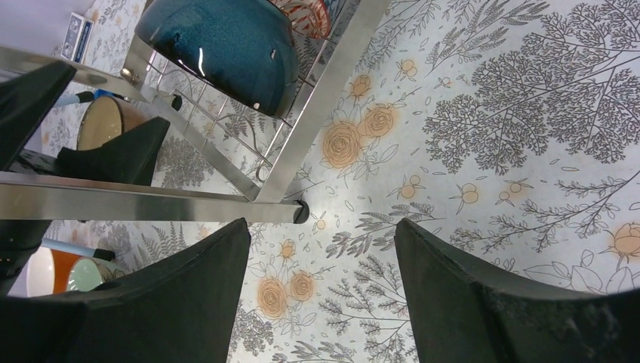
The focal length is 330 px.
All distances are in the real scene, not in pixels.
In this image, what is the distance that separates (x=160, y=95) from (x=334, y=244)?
29.9 cm

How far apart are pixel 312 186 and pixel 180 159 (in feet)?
0.727

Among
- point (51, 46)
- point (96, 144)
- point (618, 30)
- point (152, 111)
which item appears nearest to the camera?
point (618, 30)

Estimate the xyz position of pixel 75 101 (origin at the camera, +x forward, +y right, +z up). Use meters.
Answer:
(0.581, -0.447, 0.150)

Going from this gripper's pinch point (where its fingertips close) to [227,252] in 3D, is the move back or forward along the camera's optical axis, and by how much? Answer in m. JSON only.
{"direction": "back", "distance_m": 0.033}

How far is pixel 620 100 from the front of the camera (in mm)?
199

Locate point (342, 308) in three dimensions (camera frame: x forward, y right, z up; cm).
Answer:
(29.2, 1.7, -11.0)

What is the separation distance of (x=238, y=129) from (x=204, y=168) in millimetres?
71

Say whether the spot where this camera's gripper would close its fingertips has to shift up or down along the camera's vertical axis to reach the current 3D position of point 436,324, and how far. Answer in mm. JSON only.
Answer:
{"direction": "down", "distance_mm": 23}

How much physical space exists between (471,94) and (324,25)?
12.9 cm

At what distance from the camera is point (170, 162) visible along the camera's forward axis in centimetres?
45.1

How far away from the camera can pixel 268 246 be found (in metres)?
0.344

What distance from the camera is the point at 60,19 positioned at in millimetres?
653

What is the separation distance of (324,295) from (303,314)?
0.032 m

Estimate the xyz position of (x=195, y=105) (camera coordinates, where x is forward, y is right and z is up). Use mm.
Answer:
(421, -166, 103)

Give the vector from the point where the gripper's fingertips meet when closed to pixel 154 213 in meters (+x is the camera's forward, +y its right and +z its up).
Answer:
(0.048, -0.102, 0.001)

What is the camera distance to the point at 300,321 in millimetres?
315

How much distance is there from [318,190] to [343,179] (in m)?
0.029

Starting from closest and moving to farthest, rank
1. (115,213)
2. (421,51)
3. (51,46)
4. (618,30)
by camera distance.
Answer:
(115,213) < (618,30) < (421,51) < (51,46)

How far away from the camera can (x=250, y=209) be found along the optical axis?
0.852ft

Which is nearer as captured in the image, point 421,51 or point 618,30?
point 618,30

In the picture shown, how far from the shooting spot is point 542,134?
220mm

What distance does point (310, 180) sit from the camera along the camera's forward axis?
1.051ft

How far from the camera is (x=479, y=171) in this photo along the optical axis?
0.786 feet

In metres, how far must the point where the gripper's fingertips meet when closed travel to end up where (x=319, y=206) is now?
0.164

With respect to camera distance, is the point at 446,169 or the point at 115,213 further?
the point at 446,169

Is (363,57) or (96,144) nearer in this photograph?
(363,57)
